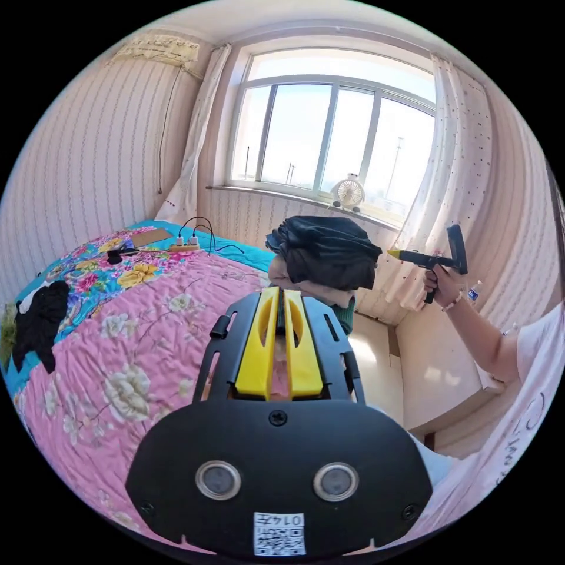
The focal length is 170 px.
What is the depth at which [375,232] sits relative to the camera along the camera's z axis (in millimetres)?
1073

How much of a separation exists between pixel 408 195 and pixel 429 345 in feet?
3.621

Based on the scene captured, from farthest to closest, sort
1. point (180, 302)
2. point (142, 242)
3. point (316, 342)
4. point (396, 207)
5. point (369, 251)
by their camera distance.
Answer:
point (396, 207) → point (142, 242) → point (180, 302) → point (369, 251) → point (316, 342)

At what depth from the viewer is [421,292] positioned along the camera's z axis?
975 mm

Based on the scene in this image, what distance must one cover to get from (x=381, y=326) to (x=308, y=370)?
160.9 centimetres

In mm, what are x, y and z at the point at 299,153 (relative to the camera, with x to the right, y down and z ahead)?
(120, -1138, 1135)

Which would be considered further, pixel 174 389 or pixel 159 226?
pixel 159 226

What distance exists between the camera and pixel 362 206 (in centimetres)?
113.1

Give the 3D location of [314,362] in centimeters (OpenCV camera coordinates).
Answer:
(1.3, 3.4, 7.0)

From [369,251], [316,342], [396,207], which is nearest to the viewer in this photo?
[316,342]

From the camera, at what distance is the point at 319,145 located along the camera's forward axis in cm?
103.5

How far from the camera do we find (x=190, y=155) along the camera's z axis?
109.5 centimetres

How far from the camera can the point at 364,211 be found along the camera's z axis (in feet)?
3.722

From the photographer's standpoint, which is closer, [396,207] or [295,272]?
[295,272]

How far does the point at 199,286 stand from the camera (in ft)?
1.949

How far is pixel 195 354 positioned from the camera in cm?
37.4

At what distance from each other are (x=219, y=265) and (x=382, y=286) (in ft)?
3.895

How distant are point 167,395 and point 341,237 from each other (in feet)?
1.826

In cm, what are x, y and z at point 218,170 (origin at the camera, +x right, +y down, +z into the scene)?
(-67.9, -117.7, 133.5)

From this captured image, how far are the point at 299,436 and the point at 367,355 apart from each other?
1314 mm

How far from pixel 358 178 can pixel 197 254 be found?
1.271 meters

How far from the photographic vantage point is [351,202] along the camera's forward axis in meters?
1.073

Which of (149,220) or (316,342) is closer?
(316,342)
